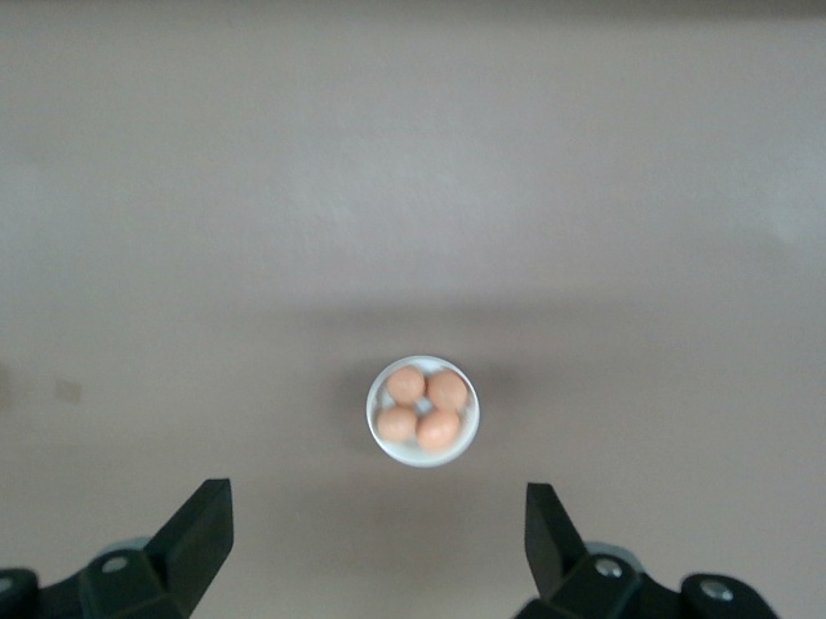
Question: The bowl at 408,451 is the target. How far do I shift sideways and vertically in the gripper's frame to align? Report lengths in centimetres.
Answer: right: 0.6, down: 13.9

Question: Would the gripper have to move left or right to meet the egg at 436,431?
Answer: right

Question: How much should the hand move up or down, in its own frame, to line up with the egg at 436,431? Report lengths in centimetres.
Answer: down: 11.1

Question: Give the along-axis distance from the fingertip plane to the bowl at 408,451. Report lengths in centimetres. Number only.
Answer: 37.1

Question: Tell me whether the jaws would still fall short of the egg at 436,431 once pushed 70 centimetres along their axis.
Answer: no

